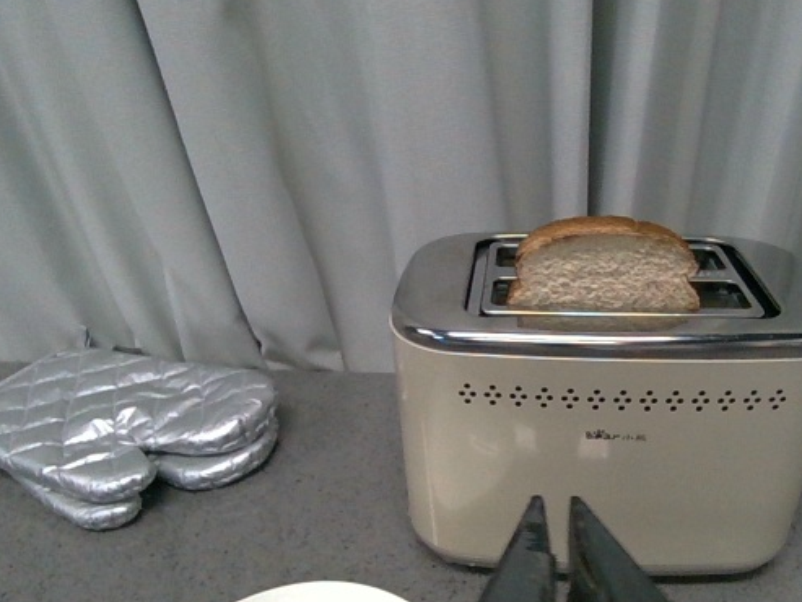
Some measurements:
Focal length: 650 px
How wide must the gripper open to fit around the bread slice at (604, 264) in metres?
approx. 0.049 metres
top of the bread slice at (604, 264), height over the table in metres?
approx. 0.221 metres
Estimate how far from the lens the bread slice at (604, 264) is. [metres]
approx. 0.338 metres
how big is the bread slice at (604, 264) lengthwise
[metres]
approx. 0.094 metres
